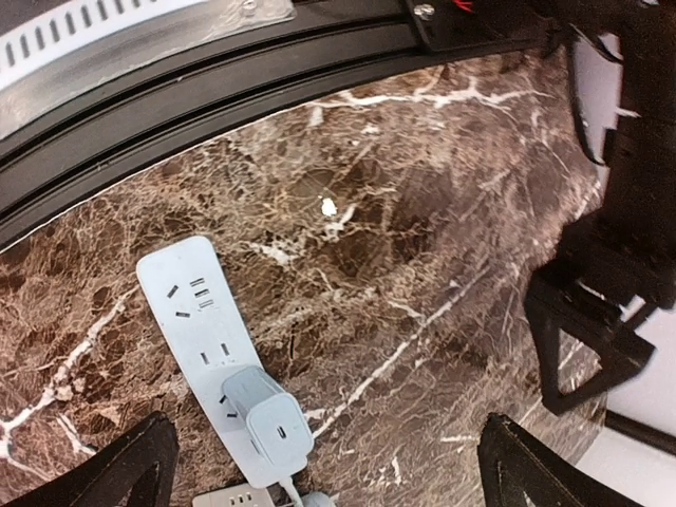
### quick check: the plug seen at column 270, row 412 left or right of the tool tip
left

### Which way must you shift to be aligned with the white power strip seen at column 182, row 279: left or right?
left

### Along the gripper's pointing direction, would the plug seen at column 270, row 412 lie beyond a 8.4 cm advance? (Y/N)
N

